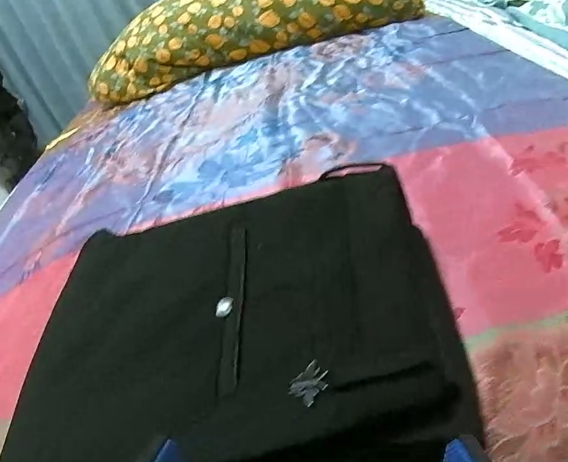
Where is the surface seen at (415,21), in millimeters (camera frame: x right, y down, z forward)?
(304, -543, 892)

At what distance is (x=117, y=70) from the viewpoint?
105.0 centimetres

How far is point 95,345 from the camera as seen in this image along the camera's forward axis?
290 mm

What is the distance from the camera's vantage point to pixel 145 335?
10.98 inches

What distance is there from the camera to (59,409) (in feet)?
0.82

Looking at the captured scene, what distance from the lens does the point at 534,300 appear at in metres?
0.22

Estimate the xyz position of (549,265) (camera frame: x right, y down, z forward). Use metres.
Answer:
(0.178, 0.013, 0.235)

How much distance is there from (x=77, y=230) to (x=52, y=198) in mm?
231

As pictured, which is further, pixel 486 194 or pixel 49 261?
pixel 49 261

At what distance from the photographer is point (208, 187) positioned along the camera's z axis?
0.46 m

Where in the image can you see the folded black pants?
(251, 355)

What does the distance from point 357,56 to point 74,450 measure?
764mm

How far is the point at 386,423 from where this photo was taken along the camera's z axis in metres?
0.17

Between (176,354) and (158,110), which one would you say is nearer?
(176,354)

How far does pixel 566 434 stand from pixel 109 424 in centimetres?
27.3

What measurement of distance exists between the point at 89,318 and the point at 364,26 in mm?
898

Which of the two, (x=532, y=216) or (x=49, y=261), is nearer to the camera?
(x=532, y=216)

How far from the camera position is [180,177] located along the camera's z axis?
0.51 metres
